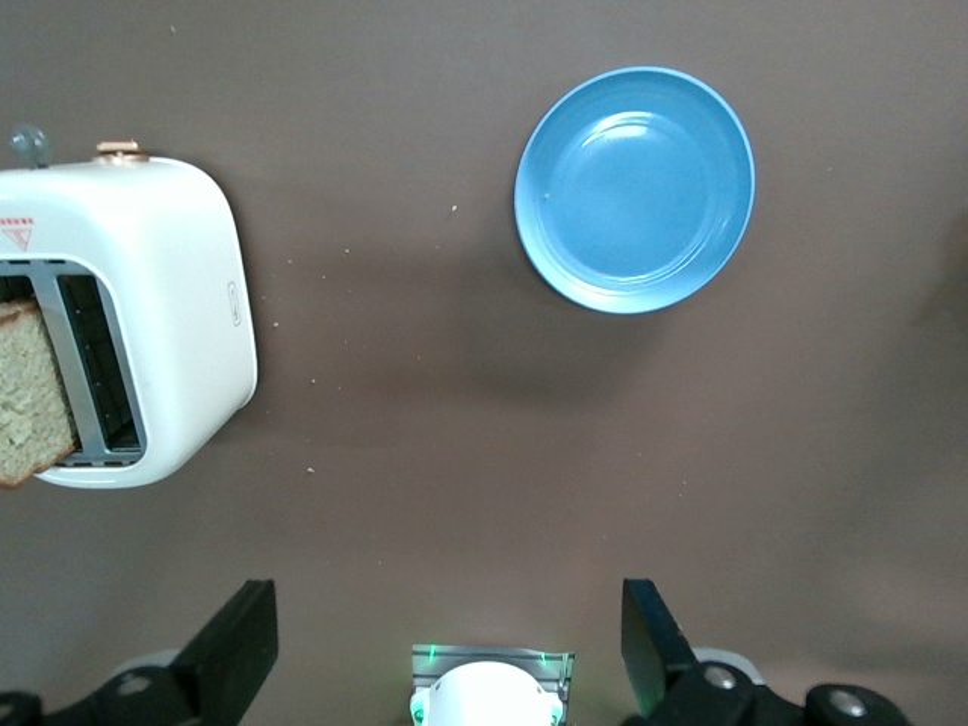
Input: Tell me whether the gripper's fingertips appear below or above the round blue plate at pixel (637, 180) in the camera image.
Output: Below.
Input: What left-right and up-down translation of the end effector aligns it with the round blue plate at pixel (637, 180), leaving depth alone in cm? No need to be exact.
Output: 14 centimeters to the right / 19 centimeters up.
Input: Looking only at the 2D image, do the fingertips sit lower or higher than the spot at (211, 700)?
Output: Higher.
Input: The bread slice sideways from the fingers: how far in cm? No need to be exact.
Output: 29 centimeters to the left.
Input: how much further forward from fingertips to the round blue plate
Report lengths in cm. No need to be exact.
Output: ~35 centimeters.
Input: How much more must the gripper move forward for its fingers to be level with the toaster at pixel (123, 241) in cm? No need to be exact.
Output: ~21 centimeters.
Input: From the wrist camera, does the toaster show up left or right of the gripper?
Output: Left.
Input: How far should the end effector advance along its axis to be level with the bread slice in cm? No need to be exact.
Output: ~22 centimeters.
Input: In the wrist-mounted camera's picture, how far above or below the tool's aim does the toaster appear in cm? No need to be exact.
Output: 12 centimeters up.
